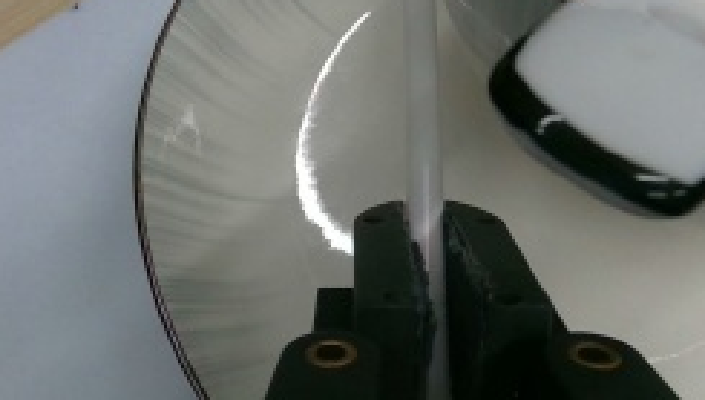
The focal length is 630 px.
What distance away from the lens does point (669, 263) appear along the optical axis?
0.418ft

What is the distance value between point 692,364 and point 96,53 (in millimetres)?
155

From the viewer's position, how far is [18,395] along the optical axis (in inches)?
5.02

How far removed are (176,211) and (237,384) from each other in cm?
3.3

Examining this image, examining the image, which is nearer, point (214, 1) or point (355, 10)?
point (214, 1)

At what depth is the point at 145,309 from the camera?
134mm

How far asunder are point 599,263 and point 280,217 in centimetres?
6.7

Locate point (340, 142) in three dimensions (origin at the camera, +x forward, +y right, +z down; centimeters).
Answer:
(13.9, -0.2, -1.3)

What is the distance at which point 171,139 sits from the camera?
0.118 meters

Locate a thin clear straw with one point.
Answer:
(421,87)

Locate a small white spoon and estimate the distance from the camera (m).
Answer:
[637, 87], 0.044 m

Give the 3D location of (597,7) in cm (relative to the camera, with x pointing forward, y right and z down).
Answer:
(5.0, 2.0, -1.6)

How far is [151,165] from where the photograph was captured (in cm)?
11.2

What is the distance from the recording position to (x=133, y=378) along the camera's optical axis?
128 millimetres

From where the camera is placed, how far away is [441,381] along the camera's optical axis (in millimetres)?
85

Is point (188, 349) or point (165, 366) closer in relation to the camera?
point (188, 349)

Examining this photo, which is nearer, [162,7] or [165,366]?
[165,366]

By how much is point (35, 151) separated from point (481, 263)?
0.383 feet

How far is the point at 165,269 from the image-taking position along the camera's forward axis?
104mm
